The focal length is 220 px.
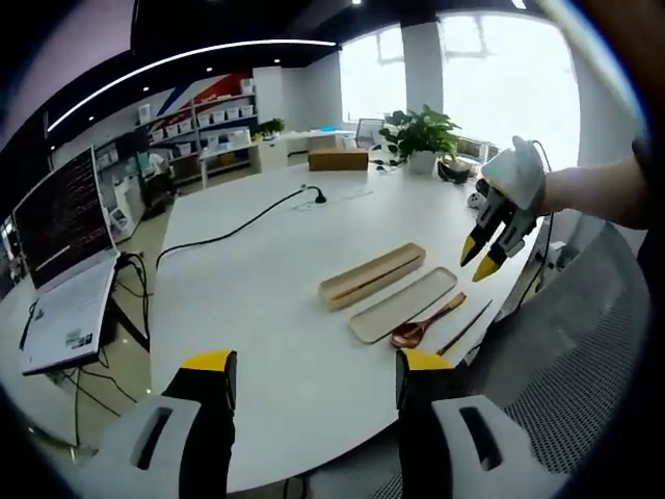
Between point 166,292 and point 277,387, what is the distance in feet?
1.136

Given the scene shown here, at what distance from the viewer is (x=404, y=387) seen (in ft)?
0.249

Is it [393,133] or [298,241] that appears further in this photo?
[393,133]

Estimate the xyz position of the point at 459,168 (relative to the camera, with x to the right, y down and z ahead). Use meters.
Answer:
(0.588, -0.377, 0.813)

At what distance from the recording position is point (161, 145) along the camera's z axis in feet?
12.516

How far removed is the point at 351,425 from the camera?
0.197 metres

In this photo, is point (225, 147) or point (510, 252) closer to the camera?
point (510, 252)

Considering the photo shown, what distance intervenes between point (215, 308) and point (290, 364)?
0.186 metres

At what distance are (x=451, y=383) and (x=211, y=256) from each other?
0.552m

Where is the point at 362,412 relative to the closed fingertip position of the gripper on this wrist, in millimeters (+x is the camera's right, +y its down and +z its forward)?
(42, 139, 86)

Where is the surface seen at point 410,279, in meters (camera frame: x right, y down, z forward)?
(0.152, 0.049, 0.388)

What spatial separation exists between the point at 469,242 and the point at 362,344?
224 millimetres

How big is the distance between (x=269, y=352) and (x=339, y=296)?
0.144m

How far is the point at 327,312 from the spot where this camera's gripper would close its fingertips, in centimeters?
22.5

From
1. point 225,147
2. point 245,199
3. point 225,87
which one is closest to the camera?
point 245,199

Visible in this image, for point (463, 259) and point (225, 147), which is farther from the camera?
point (225, 147)

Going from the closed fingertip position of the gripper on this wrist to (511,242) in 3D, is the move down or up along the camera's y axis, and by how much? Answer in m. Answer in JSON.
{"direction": "up", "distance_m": 0.064}

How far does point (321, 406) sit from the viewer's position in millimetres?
220

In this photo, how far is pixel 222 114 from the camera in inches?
163.03

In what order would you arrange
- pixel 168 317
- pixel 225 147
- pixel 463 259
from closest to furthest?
pixel 463 259 → pixel 168 317 → pixel 225 147

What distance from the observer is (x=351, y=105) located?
3459 millimetres

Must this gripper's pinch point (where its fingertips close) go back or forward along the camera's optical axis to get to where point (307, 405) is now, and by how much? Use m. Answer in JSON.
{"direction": "forward", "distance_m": 0.098}

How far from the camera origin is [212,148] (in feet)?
10.194

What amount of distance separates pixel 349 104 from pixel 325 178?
361.7 centimetres

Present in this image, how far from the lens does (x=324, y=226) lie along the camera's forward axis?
569 millimetres

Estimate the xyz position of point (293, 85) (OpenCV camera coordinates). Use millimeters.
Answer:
(-882, -4177, 4312)

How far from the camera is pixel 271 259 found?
0.468m
